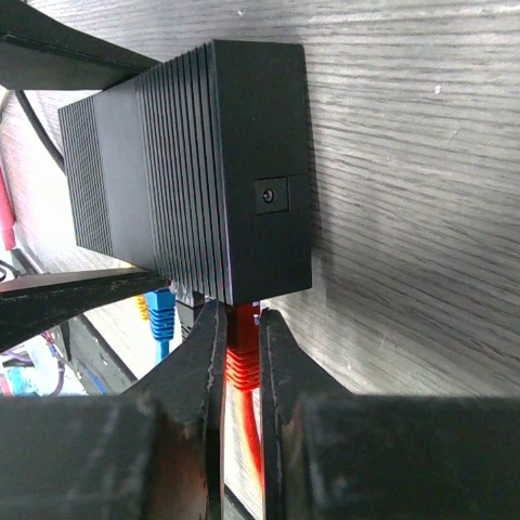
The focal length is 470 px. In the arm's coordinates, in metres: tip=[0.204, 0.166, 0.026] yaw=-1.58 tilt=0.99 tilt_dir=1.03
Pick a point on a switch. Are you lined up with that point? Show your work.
Switch: pixel (195, 163)
Spot straight below the gripper: (291, 296)
Gap right in the picture: about -0.007 m
Gap up in the picture: about 0.049 m
Picture right, in the arm's axes = (cos(yaw), sin(yaw)) = (cos(-1.58), sin(-1.58)) = (-0.009, -1.000)
Picture up, in the arm's axes = (-sin(yaw), cos(yaw)) = (1.000, -0.009)
Move = gap right * picture right + gap up * picture up = -0.007 * (-0.009, -1.000) + 0.049 * (1.000, -0.009) = (0.049, 0.007) m
New position = tip + move = (0.204, 0.166) + (0.049, 0.007) = (0.253, 0.173) m
Distance to move = sqrt(0.049^2 + 0.007^2) = 0.049 m
Lined up (within 0.02 m)? 0.049 >= 0.02, so no
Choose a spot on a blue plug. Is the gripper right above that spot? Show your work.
Blue plug: pixel (160, 312)
Spot straight below the gripper: (291, 296)
Gap right in the picture: about -0.050 m
Gap up in the picture: about -0.021 m
Picture right, in the arm's axes = (cos(yaw), sin(yaw)) = (cos(-1.58), sin(-1.58)) = (-0.009, -1.000)
Picture up, in the arm's axes = (-sin(yaw), cos(yaw)) = (1.000, -0.009)
Move = gap right * picture right + gap up * picture up = -0.050 * (-0.009, -1.000) + (-0.021) * (1.000, -0.009) = (-0.021, 0.050) m
New position = tip + move = (0.204, 0.166) + (-0.021, 0.050) = (0.183, 0.216) m
Distance to move = sqrt((-0.021)^2 + 0.050^2) = 0.054 m
Lined up (within 0.02 m)? 0.054 >= 0.02, so no
